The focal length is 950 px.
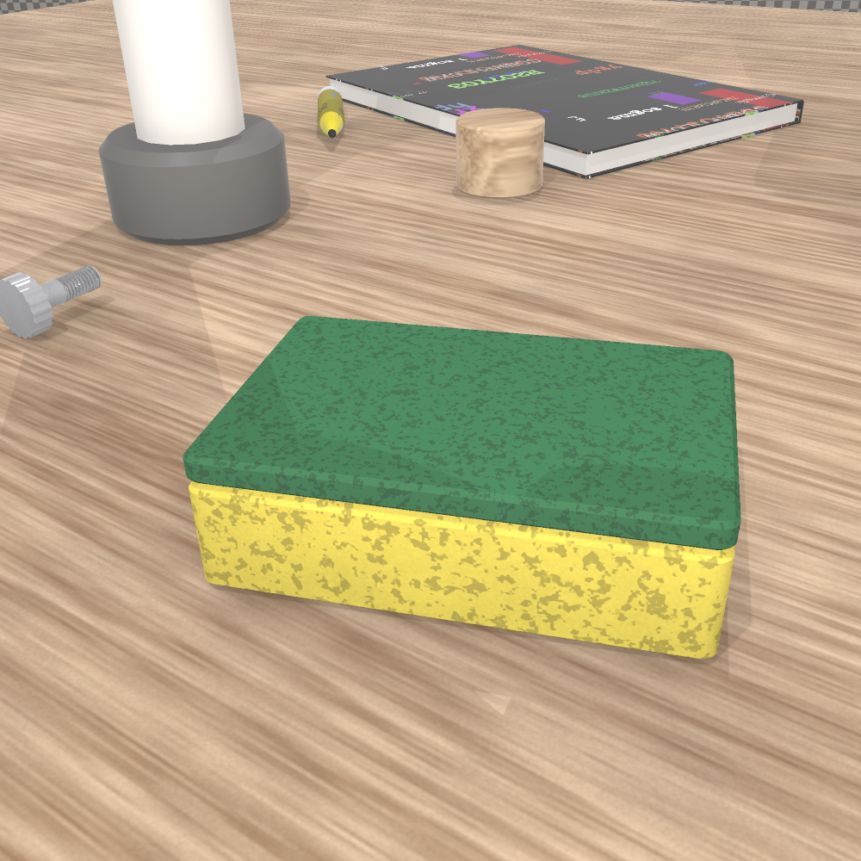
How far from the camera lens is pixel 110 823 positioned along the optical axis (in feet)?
0.478

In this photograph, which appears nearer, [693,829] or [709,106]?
[693,829]

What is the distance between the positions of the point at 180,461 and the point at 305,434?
64 mm

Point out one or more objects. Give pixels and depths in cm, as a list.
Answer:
- marker (331, 112): 48.7 cm
- book (573, 104): 49.3 cm

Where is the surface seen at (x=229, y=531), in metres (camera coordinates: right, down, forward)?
(-0.038, 0.019, 0.182)

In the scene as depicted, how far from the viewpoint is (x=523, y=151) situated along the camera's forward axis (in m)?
0.392

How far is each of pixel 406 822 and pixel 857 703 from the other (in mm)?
80

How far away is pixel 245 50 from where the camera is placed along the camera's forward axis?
28.34 inches

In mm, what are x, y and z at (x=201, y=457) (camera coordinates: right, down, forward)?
(-42, 5, 175)

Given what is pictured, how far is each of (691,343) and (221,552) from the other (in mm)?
159

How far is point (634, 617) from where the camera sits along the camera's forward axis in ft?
0.552

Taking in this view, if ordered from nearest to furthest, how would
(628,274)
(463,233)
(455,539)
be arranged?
(455,539), (628,274), (463,233)

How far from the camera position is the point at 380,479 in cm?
16.8

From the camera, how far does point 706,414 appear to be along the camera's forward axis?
18.4 centimetres

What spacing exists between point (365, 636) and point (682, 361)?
0.289 ft

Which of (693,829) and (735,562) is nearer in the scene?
(693,829)

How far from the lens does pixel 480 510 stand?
164 mm

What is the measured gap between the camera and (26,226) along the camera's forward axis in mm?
384
